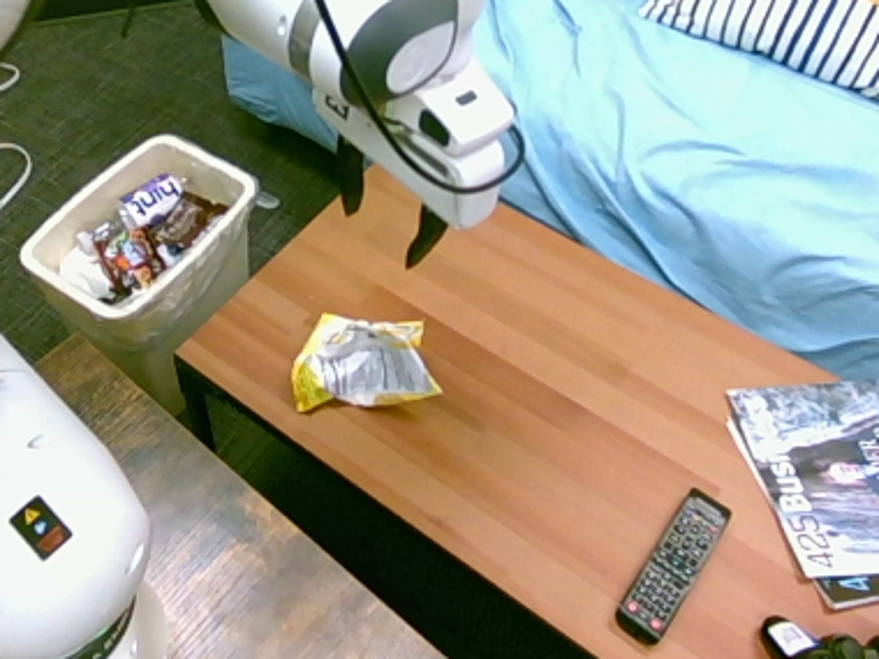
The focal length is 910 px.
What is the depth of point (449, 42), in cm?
64.0
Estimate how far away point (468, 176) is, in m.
0.704
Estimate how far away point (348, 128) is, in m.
0.817
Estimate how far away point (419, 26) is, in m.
0.593
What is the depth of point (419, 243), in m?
0.813
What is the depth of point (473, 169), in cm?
70.4
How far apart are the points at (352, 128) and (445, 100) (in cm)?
13.4
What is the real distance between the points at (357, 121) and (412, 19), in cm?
21.8
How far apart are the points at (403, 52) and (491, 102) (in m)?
0.133
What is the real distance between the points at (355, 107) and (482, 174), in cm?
14.1
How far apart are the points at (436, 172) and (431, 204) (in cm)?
4.3
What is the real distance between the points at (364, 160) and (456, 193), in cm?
13.9
